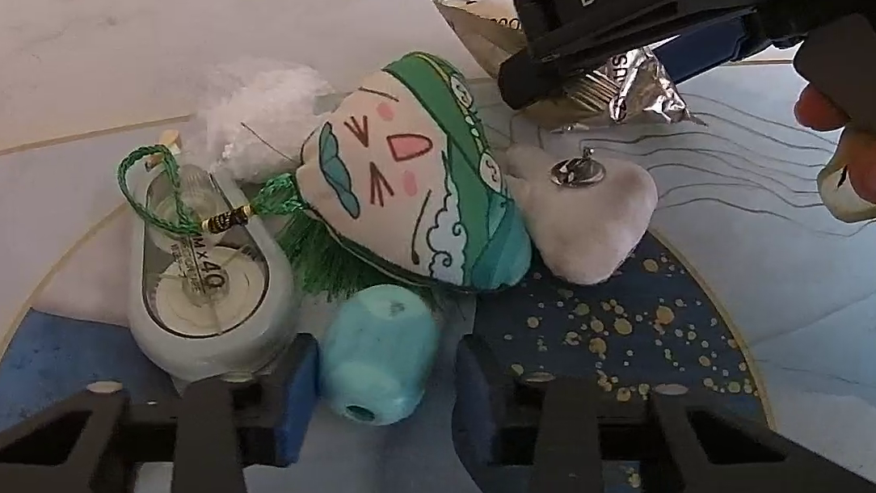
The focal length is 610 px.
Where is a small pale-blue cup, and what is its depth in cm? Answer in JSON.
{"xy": [382, 361], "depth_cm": 13.3}
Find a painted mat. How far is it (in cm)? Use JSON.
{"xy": [637, 313], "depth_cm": 18.0}
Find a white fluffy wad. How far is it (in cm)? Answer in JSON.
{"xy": [257, 111], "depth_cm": 20.6}
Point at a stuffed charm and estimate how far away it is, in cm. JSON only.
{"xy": [419, 183], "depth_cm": 16.2}
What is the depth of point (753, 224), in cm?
20.6
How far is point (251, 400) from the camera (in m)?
0.098
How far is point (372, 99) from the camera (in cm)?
17.1
